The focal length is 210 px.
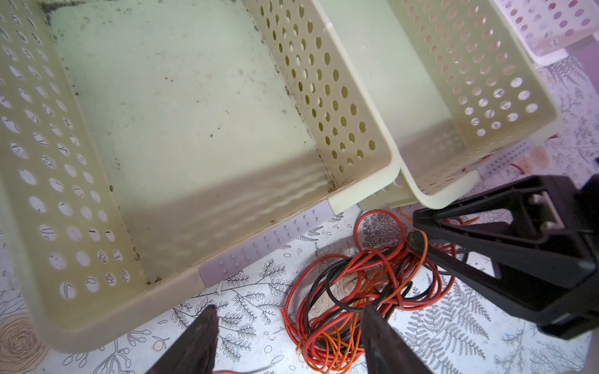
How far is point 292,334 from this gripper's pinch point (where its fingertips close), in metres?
0.111

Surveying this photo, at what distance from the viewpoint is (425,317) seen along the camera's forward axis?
0.220m

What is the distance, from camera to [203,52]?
221mm

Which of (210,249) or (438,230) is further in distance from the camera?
(210,249)

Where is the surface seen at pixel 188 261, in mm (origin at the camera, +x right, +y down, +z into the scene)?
(-88, 53, 181)

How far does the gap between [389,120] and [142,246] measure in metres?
0.293

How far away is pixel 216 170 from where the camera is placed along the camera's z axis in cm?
20.1

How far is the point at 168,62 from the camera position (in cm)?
21.0

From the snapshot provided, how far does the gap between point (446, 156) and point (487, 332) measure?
194mm

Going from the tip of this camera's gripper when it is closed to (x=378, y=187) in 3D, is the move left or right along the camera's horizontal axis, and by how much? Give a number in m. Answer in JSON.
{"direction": "right", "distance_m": 0.059}

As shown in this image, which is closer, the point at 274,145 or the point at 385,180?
the point at 385,180

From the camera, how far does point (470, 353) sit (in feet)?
0.732

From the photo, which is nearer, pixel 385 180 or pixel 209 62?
pixel 385 180

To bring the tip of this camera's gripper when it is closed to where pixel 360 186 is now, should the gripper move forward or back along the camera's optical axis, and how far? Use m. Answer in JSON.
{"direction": "forward", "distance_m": 0.042}

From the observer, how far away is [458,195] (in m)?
0.155

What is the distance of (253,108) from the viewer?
221 mm

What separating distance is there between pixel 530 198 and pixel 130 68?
1.112ft

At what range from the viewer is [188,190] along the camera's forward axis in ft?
0.630

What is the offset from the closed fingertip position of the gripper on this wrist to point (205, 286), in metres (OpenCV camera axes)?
(-0.042, -0.008, 0.012)

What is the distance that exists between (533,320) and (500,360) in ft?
0.484

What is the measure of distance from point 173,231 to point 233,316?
87mm

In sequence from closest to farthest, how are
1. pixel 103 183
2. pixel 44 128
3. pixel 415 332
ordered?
1. pixel 44 128
2. pixel 103 183
3. pixel 415 332

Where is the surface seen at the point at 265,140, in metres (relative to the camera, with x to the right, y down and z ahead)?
(-0.026, -0.054, 0.219)

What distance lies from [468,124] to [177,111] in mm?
349

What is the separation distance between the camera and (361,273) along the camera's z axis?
0.640 feet

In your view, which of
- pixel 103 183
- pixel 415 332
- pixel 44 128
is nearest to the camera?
pixel 44 128

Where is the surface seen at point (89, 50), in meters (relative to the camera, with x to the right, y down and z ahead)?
(-0.188, -0.128, 0.196)
